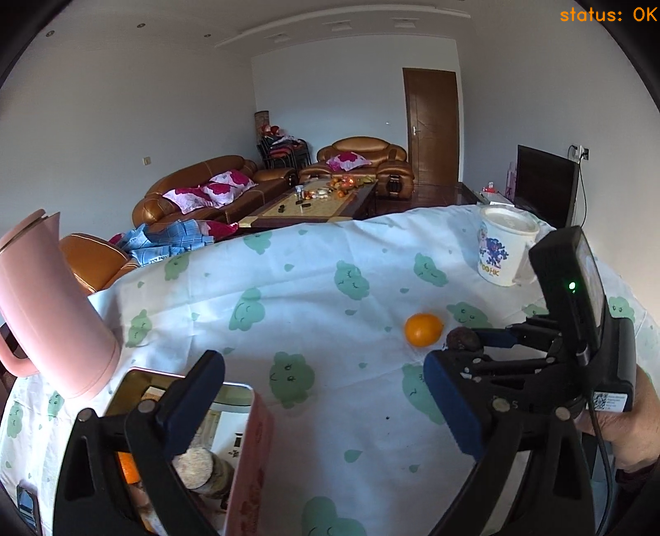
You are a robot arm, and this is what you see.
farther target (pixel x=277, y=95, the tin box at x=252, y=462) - Pixel x=277, y=95.
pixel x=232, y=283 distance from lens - 13.1 inches.
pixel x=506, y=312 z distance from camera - 10.3 inches.
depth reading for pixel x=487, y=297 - 11.5 inches.
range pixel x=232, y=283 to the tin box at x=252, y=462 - 9.6 inches.
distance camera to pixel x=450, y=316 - 10.7 inches.
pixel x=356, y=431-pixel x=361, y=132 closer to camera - Pixel x=356, y=431.
